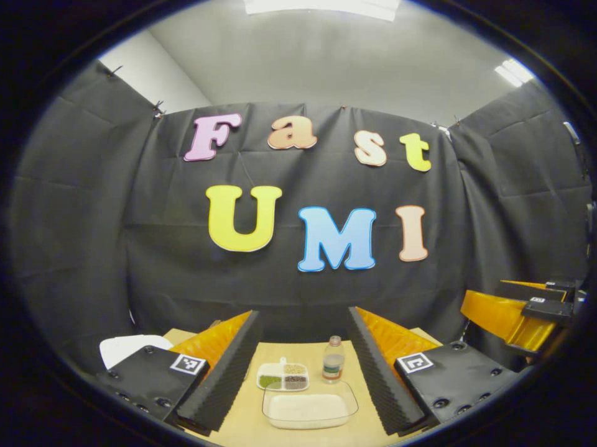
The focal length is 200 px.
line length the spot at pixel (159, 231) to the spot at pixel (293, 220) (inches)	25
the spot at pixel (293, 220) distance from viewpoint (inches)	33
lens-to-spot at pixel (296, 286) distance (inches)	32
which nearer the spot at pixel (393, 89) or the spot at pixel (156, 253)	spot at pixel (156, 253)
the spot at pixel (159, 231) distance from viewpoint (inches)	31
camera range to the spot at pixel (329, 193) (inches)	33
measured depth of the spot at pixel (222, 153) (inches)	33
